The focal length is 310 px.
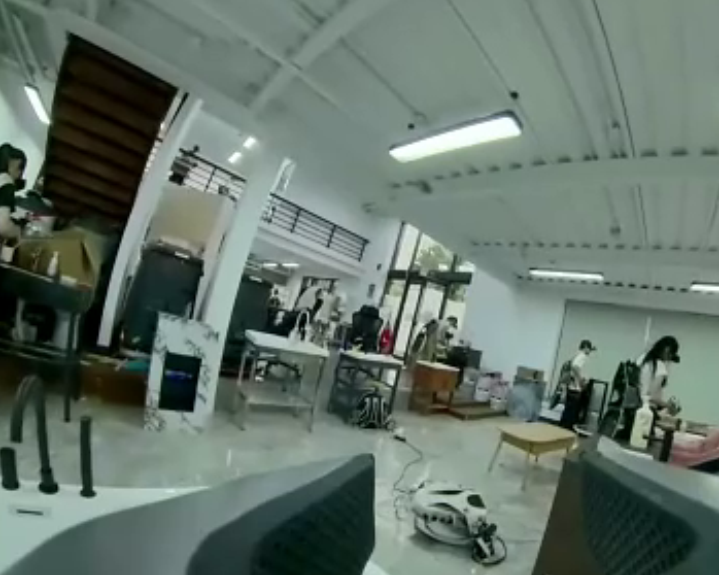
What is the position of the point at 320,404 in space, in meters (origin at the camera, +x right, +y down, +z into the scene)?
(-0.537, 1.438, 3.883)

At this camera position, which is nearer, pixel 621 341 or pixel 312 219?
pixel 621 341

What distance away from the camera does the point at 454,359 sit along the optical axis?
456.0 cm

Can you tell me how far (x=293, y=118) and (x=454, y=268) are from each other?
3041 millimetres

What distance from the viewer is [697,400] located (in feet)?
8.606

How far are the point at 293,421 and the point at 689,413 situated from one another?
18.364 feet

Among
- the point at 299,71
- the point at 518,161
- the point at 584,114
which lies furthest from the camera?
the point at 518,161

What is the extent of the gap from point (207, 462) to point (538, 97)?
10.834 feet

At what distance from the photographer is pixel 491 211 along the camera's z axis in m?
3.605

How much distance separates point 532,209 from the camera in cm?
312.7

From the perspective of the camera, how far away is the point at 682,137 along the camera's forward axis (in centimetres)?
124.2

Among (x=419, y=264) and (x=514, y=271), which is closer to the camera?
(x=514, y=271)

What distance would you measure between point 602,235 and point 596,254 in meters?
0.402

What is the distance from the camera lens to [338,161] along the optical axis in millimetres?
3519

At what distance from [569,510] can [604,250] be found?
3.630m

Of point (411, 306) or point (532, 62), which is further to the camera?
point (411, 306)

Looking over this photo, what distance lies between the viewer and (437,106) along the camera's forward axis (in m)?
2.250

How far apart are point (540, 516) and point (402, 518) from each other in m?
1.059

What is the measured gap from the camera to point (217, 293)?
288.5cm

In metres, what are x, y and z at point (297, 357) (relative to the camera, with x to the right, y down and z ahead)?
(-0.586, 0.636, 2.979)

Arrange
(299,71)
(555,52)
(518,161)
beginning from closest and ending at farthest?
(555,52), (299,71), (518,161)

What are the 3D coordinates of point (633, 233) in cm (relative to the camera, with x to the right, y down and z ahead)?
(305.7, -70.9, 261.2)

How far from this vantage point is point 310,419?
119.01 inches
